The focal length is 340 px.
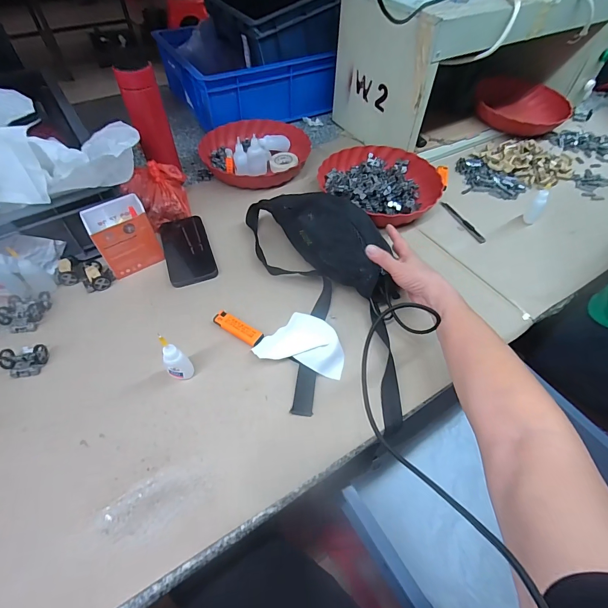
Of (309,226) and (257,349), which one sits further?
(309,226)

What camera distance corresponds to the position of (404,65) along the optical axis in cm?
66.3

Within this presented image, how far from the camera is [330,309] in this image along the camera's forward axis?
0.54 metres

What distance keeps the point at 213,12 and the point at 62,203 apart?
74.6 cm

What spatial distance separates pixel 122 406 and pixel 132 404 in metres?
0.01

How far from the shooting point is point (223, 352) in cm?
49.0

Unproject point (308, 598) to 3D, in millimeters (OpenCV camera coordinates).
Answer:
(6, 388, 449)

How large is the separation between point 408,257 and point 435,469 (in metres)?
0.41

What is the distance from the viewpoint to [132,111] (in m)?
0.61

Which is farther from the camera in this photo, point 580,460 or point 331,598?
point 331,598

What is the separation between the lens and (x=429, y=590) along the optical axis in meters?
0.53

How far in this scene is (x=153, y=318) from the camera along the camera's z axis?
534 millimetres

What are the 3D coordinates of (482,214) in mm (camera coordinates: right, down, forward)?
(370, -184, 705)

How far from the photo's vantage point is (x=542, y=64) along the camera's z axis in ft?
2.93

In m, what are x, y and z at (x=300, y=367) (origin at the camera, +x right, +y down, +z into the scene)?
(-0.005, 0.088, 0.468)

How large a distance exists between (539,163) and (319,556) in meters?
0.90

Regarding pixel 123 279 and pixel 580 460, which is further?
pixel 123 279

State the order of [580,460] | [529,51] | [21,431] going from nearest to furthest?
[580,460], [21,431], [529,51]

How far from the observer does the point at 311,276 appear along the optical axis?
57.8 centimetres

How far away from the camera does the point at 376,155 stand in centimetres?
76.9

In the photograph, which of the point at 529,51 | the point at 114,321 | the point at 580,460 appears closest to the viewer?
the point at 580,460

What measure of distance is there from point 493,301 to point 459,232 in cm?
16.2

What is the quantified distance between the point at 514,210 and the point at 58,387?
86.7 centimetres
